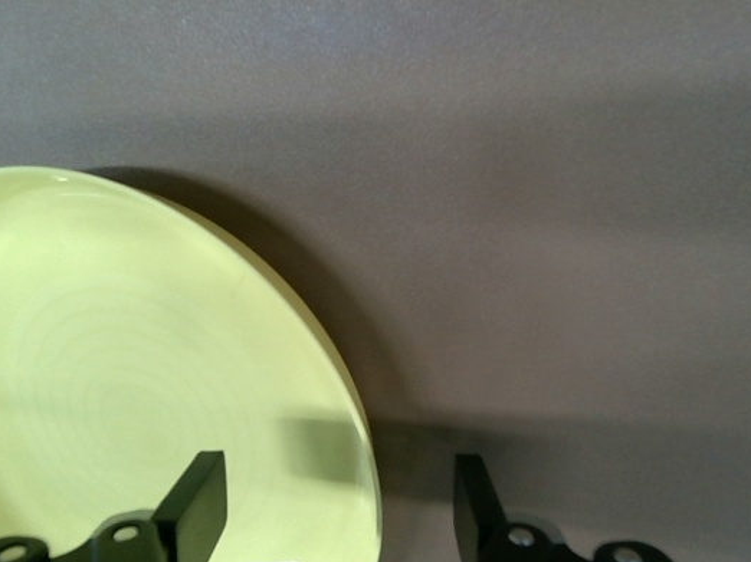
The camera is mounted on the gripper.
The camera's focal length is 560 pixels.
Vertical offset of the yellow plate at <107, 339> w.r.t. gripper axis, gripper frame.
up: 0.038 m
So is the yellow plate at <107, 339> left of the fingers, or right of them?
left
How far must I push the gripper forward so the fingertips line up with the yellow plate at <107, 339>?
0.017 m
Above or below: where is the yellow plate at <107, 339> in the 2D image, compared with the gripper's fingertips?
above
